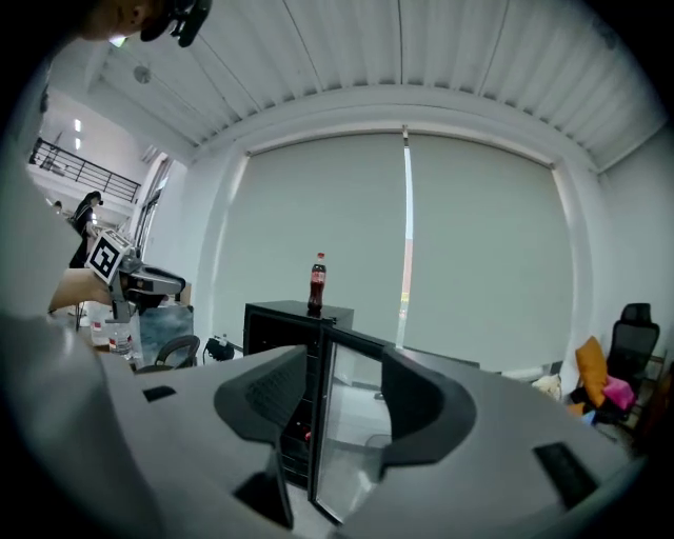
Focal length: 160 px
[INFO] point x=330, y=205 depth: 119 centimetres
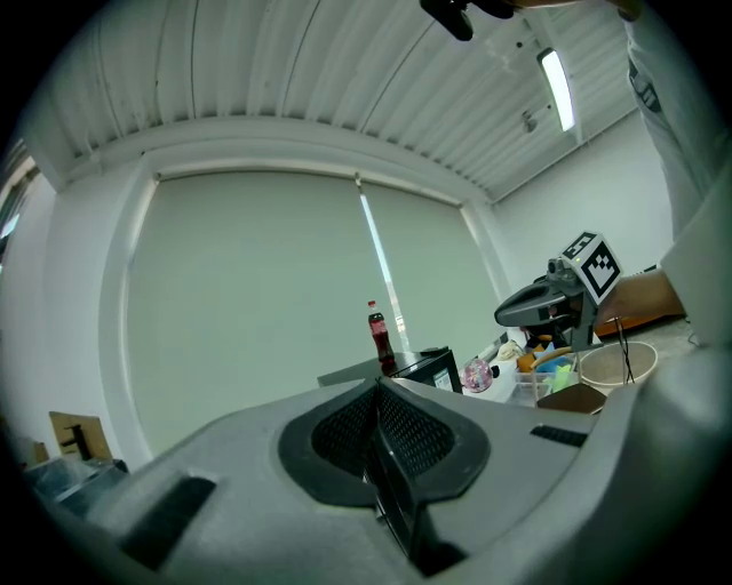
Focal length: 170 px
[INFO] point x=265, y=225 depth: 99 centimetres
